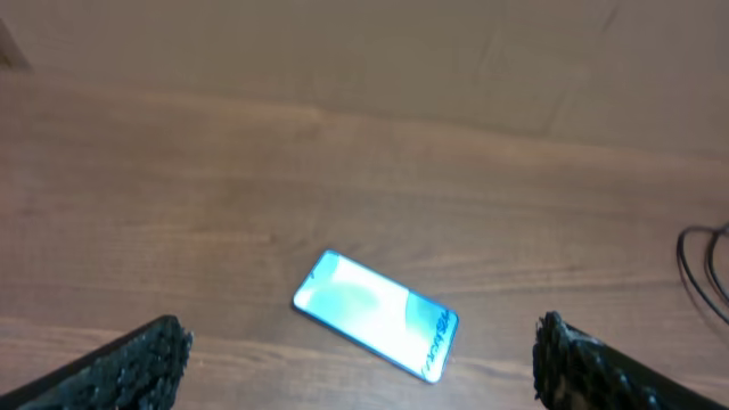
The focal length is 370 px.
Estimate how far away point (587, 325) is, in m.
0.40
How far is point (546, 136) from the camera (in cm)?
60.4
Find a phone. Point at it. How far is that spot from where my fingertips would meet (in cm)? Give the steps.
Where the fingertips would meet: pixel (361, 336), depth ≈ 9.5 cm
Phone: pixel (362, 305), depth ≈ 37.3 cm
Forward = object depth − fingertip depth = 37.3 − 9.5 = 27.8 cm
Right of the fingertips ≈ -0.2 cm
Down from the fingertips ≈ 6.7 cm
Straight-line distance = √(forward² + right² + down²) = √(27.8² + (-0.2)² + 6.7²) = 28.6 cm
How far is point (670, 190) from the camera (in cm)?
55.3
